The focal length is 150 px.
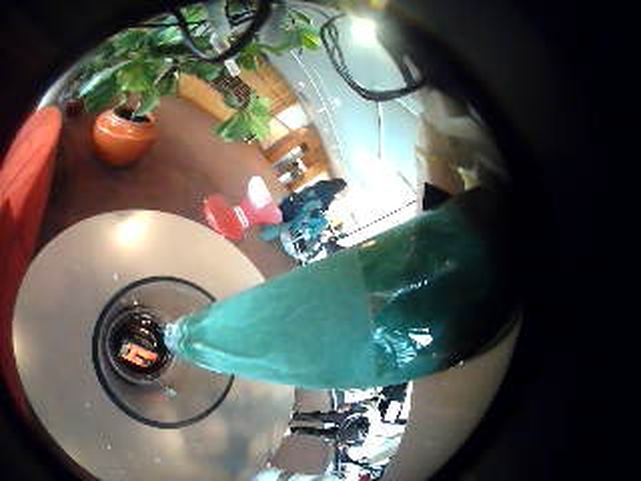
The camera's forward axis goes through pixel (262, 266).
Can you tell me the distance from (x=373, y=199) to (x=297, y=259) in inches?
132.61

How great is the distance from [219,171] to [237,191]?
0.47m

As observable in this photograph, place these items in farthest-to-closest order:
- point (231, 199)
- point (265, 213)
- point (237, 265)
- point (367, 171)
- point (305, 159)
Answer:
point (305, 159), point (367, 171), point (231, 199), point (265, 213), point (237, 265)

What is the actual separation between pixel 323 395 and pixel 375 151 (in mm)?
5366

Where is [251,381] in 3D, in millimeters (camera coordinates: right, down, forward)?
(-25, 356, 392)

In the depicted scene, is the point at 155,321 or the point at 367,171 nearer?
the point at 155,321

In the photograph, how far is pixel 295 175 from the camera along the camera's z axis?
5803 millimetres

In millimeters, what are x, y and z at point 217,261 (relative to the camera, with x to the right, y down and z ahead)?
(-143, -19, 495)

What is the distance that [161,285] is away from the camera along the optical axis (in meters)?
0.23

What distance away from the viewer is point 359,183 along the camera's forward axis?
160.08 inches

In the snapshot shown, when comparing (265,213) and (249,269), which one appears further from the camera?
(265,213)

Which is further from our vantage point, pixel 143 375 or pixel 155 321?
pixel 155 321

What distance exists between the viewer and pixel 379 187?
10.361 ft

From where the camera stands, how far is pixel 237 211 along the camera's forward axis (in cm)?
137.3

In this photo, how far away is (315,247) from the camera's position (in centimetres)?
297.0

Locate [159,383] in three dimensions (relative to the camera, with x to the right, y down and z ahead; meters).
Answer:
(-0.205, 0.240, 0.217)

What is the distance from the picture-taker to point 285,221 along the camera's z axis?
7.843 ft

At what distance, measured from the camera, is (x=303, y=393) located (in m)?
1.64

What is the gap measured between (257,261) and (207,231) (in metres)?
1.60

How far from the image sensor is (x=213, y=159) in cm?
225.8

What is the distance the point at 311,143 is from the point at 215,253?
7.12m

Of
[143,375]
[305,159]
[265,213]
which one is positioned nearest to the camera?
[143,375]

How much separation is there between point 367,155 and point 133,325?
16.674ft
